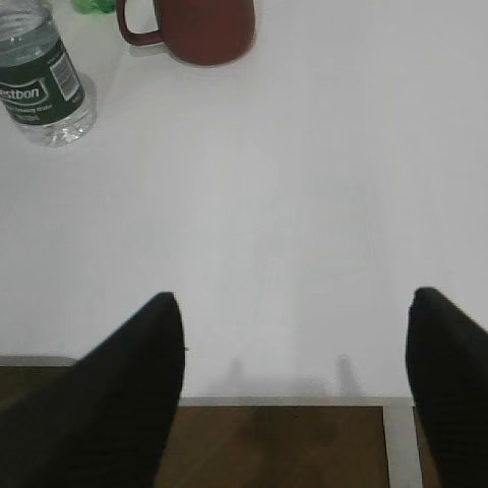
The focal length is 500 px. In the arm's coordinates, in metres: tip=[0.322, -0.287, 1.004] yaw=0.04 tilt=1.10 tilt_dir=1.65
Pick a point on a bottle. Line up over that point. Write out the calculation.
Bottle: at (23, 60)
Spot straight below the gripper: (322, 481)
Offset right in the image ≈ -0.178 m
Offset up in the image ≈ 0.233 m
Image right, in the arm's axes = (cos(yaw), sin(yaw)) = (cos(0.04), sin(0.04)) = (0.999, 0.040)
Image up, in the arm's axes = (-sin(yaw), cos(yaw)) = (-0.040, 0.999)
Move = offset right × image right + offset up × image up = -0.178 × (0.999, 0.040) + 0.233 × (-0.040, 0.999) = (-0.187, 0.226) m
Goal = tip + move = (0.322, -0.287) + (-0.187, 0.226) = (0.135, -0.061) m
Distance to move = √((-0.187)² + 0.226²) = 0.293 m
Lined up before moving (within 0.02 m)? 0.293 ≥ 0.02, so no
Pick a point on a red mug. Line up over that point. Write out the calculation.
Red mug: at (206, 33)
Spot straight below the gripper: (322, 481)
Offset right in the image ≈ -0.076 m
Offset up in the image ≈ 0.321 m
Image right, in the arm's axes = (cos(yaw), sin(yaw)) = (cos(0.04), sin(0.04)) = (0.999, 0.040)
Image up, in the arm's axes = (-sin(yaw), cos(yaw)) = (-0.040, 0.999)
Move = offset right × image right + offset up × image up = -0.076 × (0.999, 0.040) + 0.321 × (-0.040, 0.999) = (-0.089, 0.318) m
Goal = tip + move = (0.322, -0.287) + (-0.089, 0.318) = (0.233, 0.031) m
Distance to move = √((-0.089)² + 0.318²) = 0.330 m
Lined up before moving (within 0.02 m)? 0.330 ≥ 0.02, so no
